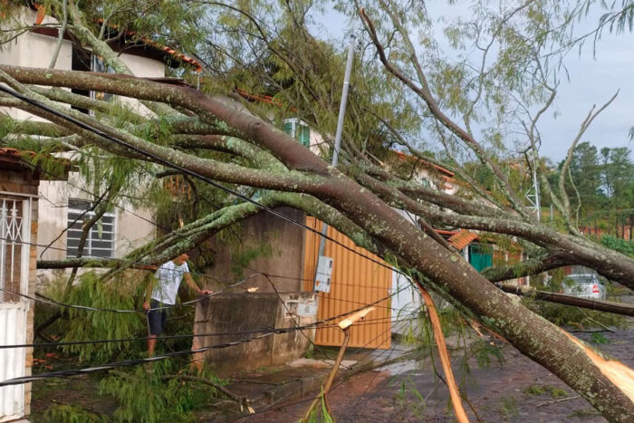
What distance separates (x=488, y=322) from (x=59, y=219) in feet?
34.9

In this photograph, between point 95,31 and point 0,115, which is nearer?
point 0,115

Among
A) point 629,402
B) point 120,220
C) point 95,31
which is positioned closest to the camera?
point 629,402

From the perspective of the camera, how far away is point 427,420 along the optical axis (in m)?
7.20

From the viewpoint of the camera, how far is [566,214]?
284 inches

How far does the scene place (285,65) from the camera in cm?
984

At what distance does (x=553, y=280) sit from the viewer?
36.8ft

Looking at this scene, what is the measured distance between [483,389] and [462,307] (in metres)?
5.14

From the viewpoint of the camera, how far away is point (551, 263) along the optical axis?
6.52m

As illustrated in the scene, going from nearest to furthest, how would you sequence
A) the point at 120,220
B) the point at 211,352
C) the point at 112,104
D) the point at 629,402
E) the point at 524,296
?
the point at 629,402
the point at 112,104
the point at 524,296
the point at 211,352
the point at 120,220

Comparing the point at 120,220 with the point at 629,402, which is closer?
the point at 629,402

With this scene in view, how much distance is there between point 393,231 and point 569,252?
2.83 metres

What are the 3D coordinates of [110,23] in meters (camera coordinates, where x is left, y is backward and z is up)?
(3.08, -9.15, 2.81)

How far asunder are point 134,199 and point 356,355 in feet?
18.6

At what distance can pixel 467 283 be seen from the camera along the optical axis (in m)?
3.87

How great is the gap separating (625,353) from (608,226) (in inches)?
1275

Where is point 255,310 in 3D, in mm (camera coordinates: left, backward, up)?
(953, -9547, -1539)

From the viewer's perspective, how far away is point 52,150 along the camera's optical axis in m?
6.00

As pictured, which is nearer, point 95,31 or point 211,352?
point 211,352

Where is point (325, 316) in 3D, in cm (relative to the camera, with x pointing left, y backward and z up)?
(-17, -1207, -207)

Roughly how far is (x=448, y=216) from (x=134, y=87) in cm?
329

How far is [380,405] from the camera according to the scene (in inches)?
309

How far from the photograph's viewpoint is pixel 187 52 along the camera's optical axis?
1003 centimetres
